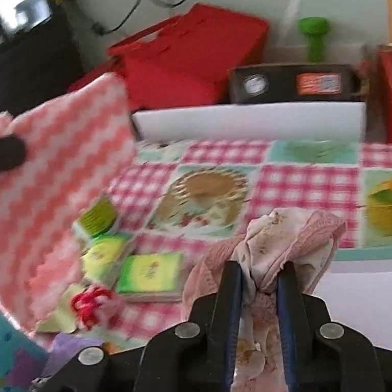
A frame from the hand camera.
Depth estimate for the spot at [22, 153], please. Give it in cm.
around 16.3 centimeters
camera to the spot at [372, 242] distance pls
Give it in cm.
around 25.9 centimeters
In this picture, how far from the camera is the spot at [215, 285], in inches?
around 4.8 inches
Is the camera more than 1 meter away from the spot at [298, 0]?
no
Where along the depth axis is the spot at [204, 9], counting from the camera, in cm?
around 62.9 centimeters
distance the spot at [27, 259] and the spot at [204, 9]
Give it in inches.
around 26.3 inches
